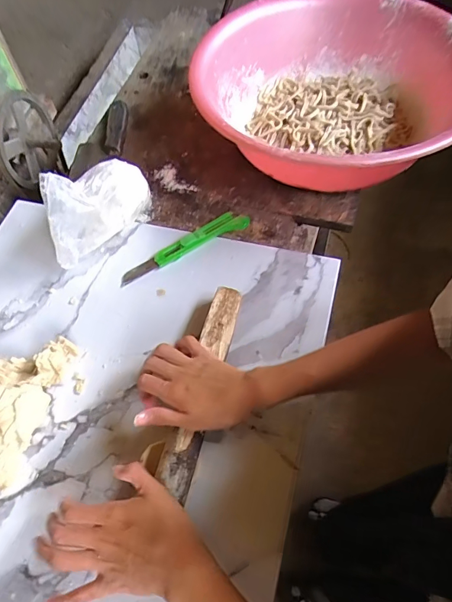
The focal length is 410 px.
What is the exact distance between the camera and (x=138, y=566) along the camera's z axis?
32.5 cm

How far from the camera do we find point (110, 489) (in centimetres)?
42.6

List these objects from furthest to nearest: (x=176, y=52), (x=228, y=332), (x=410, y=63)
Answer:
1. (x=176, y=52)
2. (x=410, y=63)
3. (x=228, y=332)

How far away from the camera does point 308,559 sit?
40.58 inches

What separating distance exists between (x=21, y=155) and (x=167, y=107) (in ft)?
1.266

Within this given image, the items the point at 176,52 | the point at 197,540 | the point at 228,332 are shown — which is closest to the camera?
the point at 197,540

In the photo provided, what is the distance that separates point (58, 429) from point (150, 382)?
132mm

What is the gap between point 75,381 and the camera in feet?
1.597

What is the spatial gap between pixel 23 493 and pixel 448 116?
88.1cm

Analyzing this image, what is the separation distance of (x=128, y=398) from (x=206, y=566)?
21.2cm

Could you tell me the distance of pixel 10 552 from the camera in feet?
1.316

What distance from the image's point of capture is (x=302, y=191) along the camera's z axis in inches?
24.22

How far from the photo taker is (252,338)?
0.494 meters

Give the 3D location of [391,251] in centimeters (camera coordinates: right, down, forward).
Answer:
(67.3, -19.8, 163.7)

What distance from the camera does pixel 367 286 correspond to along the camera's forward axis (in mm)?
1524

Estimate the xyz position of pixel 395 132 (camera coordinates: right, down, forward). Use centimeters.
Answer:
(27.0, -26.8, 64.9)

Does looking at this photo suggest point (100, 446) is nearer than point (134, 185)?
Yes

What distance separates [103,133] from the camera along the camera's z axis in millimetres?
717

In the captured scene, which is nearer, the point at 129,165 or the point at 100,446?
the point at 100,446

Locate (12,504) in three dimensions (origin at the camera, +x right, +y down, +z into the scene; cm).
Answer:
(-22.2, 21.3, 42.5)

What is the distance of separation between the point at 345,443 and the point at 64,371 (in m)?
0.980

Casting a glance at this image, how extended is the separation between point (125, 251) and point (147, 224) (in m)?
0.053

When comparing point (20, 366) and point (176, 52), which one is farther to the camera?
point (176, 52)
